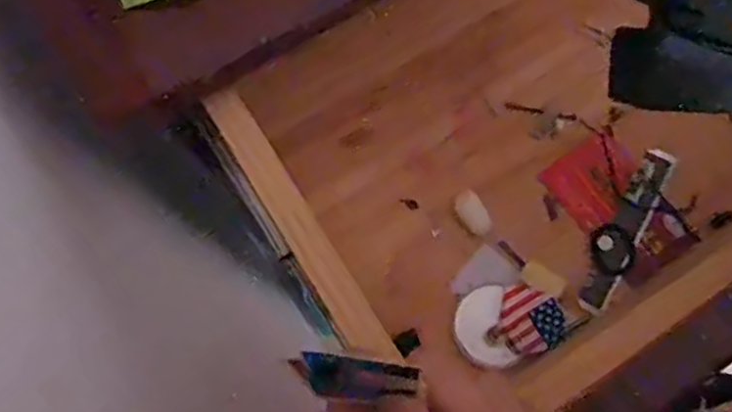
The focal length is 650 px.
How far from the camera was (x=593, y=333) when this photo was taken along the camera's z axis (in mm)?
363

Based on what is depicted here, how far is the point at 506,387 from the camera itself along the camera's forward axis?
13.75 inches

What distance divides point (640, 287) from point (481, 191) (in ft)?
0.357

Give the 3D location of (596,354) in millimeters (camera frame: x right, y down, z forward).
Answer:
(129, 84, 358)

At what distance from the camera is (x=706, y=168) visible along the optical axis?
0.382 meters

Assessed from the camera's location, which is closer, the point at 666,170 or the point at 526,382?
the point at 526,382

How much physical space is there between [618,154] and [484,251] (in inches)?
4.19

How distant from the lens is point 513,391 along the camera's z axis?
347mm

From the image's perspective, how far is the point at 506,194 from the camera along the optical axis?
0.389m

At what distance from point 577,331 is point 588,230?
61 mm

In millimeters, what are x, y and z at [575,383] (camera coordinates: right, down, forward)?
(115, 97, 350)

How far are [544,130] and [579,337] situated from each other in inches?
5.04

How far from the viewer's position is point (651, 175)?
1.272ft

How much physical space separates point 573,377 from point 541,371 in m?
0.018

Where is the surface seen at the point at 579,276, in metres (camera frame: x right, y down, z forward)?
(0.126, 0.042, 0.375)

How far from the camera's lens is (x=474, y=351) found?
360 mm

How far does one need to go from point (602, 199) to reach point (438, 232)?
0.337ft

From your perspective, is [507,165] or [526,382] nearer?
[526,382]

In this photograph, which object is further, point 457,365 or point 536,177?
point 536,177

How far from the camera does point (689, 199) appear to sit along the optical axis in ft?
1.253

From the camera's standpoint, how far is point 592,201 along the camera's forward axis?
38.7 cm
